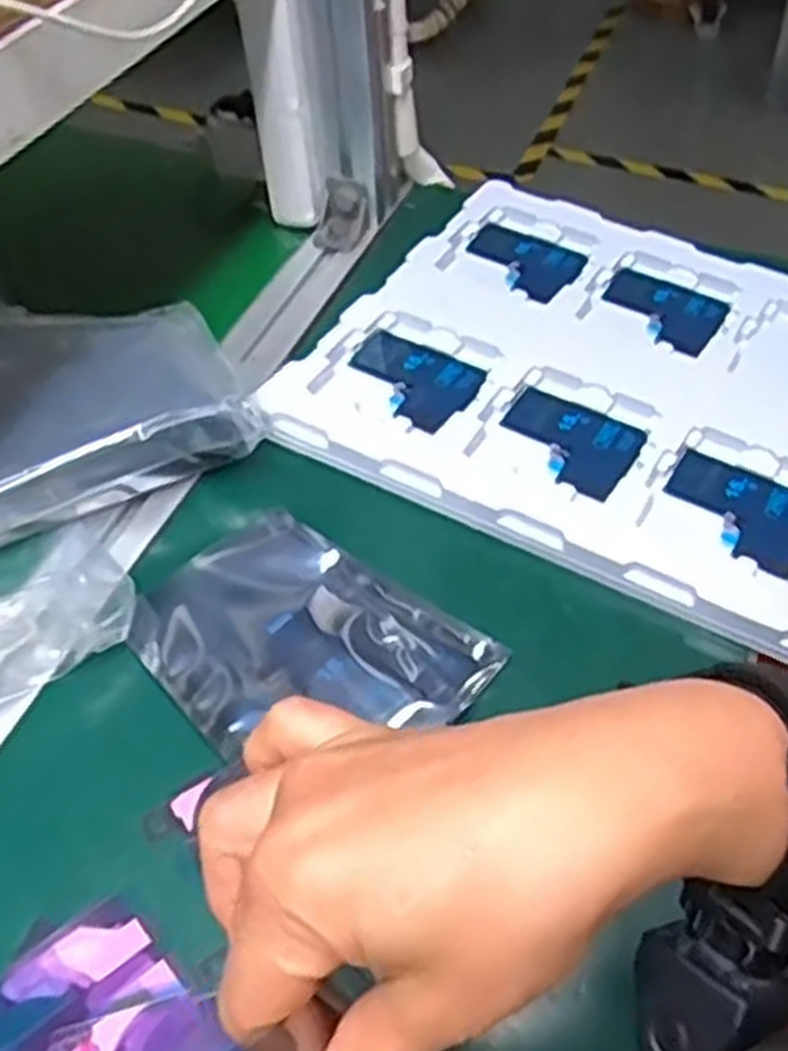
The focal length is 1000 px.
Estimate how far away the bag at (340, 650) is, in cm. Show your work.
Opposite edges: (186, 562), (449, 723)
Real span ~ 14.0 cm
Span in pixels = sqrt((449 - 186)**2 + (723 - 562)**2) = 308 px
Distance from the camera = focal length * real span / span in pixels = 1000 * 14.0 / 308 = 45.5 cm
